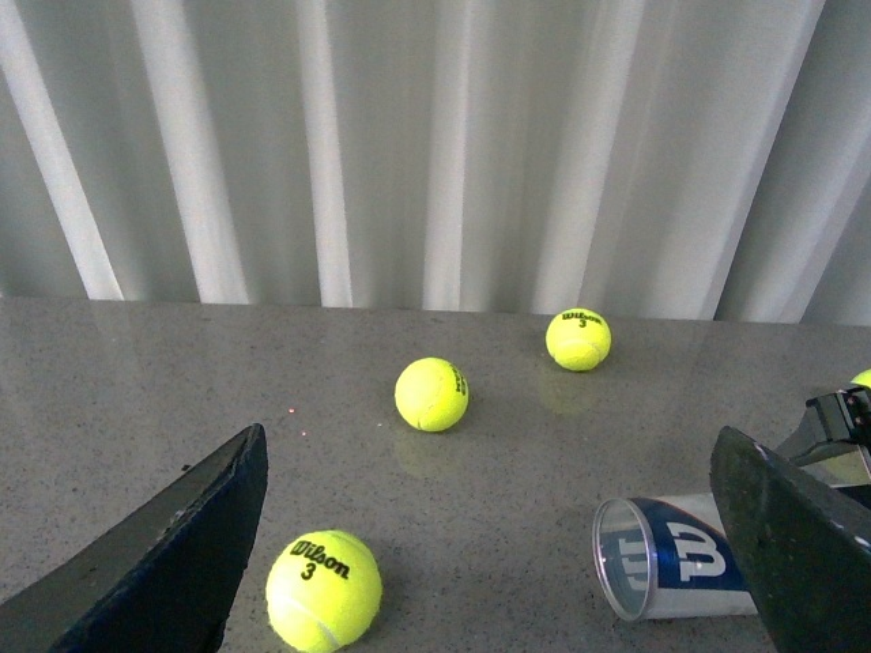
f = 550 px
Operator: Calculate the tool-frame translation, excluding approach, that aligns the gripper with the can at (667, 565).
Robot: right 11.7 centimeters, down 18.4 centimeters
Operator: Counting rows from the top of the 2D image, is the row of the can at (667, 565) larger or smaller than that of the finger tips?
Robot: larger
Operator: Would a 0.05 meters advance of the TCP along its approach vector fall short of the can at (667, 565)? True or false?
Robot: true
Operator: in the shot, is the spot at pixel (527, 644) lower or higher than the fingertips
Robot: lower
